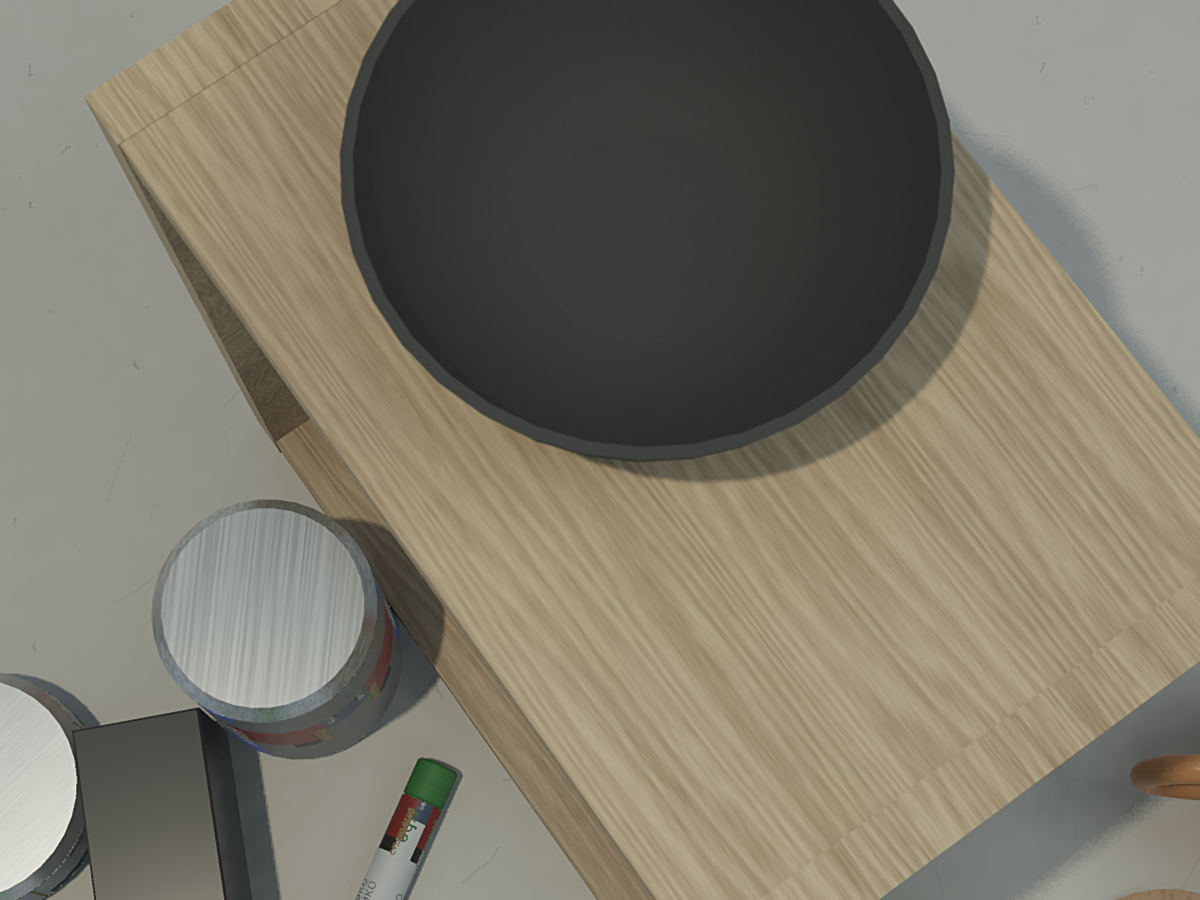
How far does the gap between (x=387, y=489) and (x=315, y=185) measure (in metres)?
0.08

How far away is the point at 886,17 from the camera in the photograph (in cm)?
54.1

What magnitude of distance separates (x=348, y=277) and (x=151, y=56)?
7.8 cm

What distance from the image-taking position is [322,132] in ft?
1.93

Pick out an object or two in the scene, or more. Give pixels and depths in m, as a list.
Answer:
- bowl [647,208]: 0.581 m

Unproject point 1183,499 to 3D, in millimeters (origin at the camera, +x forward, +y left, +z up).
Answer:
(567, -140, -12)

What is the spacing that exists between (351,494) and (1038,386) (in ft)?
1.18

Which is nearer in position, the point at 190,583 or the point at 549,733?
the point at 549,733

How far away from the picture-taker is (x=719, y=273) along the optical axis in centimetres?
57.6

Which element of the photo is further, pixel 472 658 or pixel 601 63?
pixel 472 658

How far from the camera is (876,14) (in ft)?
1.78

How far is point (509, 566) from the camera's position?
56.2 centimetres

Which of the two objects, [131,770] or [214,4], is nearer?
[131,770]

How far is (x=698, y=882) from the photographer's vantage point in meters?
0.54

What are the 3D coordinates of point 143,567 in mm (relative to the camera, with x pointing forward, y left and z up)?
(882, 171, -44)

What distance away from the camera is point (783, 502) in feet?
1.86

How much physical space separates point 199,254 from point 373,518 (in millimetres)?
298

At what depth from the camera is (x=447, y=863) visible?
0.85 m
